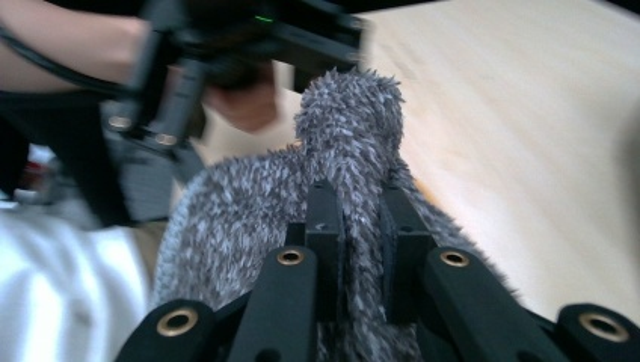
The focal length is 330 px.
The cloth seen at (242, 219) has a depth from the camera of 96 millimeters.
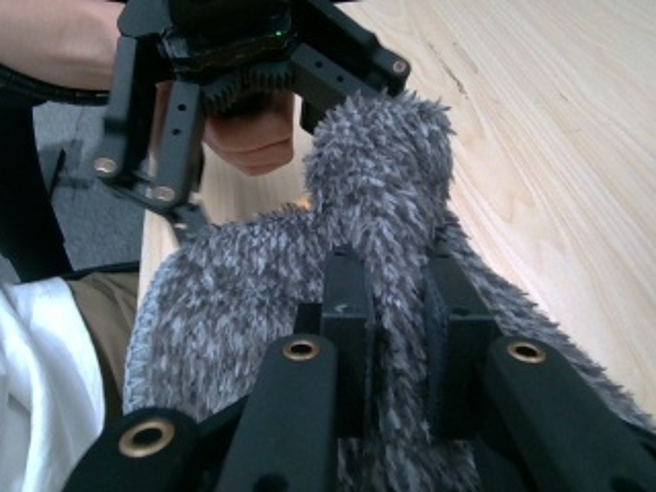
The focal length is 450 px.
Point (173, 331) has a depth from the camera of 92 millimeters.
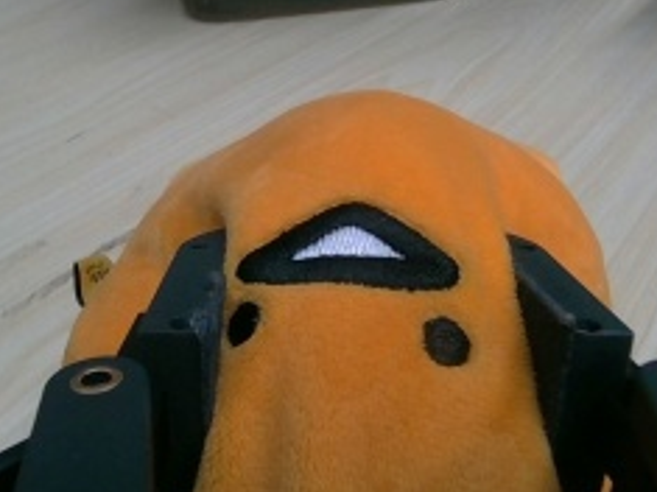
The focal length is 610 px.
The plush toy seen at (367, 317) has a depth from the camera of 82 millimeters.
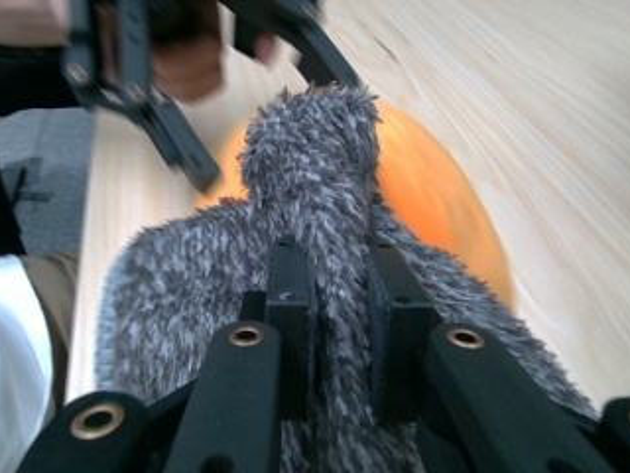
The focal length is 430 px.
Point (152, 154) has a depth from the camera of 303 millimeters.
